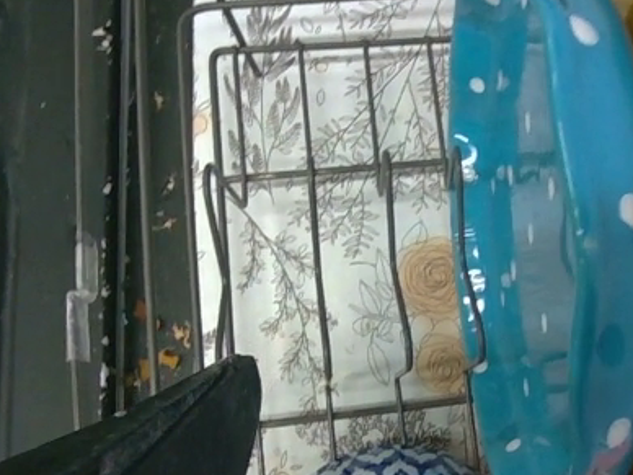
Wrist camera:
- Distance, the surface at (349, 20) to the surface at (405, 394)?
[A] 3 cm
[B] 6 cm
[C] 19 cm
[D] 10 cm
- C
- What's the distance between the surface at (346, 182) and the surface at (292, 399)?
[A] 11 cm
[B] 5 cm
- A
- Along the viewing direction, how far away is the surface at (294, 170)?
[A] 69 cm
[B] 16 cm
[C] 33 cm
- C
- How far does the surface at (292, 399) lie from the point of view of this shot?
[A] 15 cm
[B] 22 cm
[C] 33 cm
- C
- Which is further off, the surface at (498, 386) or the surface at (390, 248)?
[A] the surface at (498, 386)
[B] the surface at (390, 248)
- B
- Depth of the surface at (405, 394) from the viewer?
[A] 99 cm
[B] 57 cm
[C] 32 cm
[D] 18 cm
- C
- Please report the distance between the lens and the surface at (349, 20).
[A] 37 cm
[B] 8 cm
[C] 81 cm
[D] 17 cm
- A
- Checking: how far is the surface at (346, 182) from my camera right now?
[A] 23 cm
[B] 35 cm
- B
